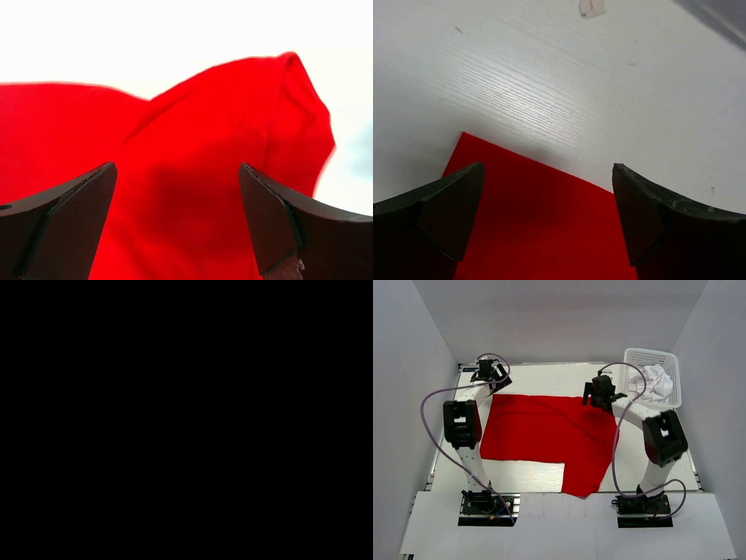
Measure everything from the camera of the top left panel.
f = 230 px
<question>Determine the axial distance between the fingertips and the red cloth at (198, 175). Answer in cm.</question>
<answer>Still 2.6cm.</answer>
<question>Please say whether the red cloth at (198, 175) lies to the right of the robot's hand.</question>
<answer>Yes.</answer>
